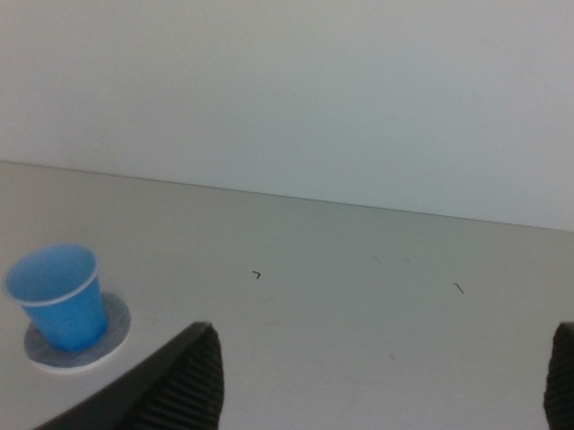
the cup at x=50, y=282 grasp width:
3.6 inches
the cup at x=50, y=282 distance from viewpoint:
17.6 inches
